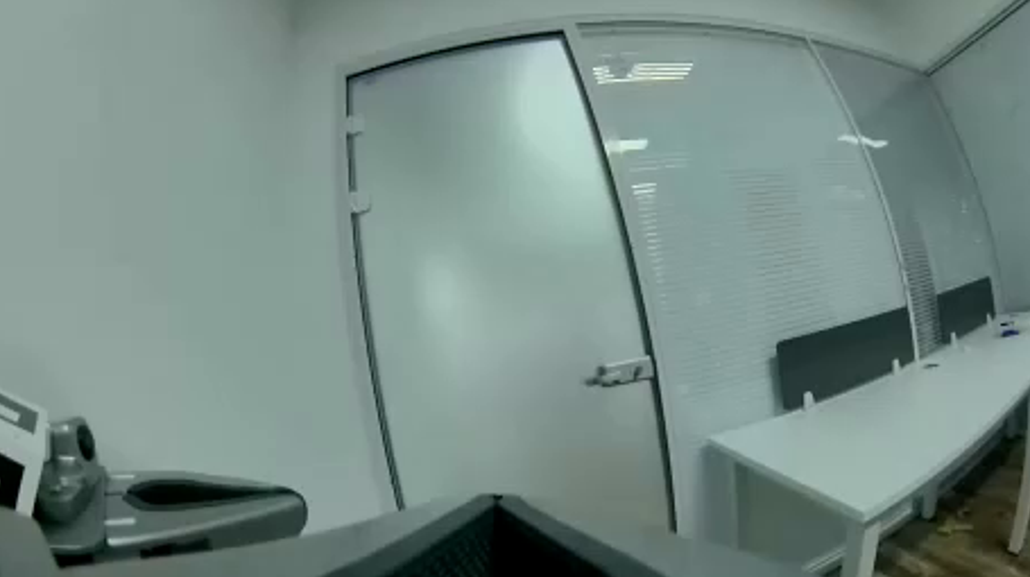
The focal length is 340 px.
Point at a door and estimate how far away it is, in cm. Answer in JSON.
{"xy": [494, 281], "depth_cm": 101.1}
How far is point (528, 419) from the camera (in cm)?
98.2
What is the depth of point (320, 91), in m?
1.066
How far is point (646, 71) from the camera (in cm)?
101.0
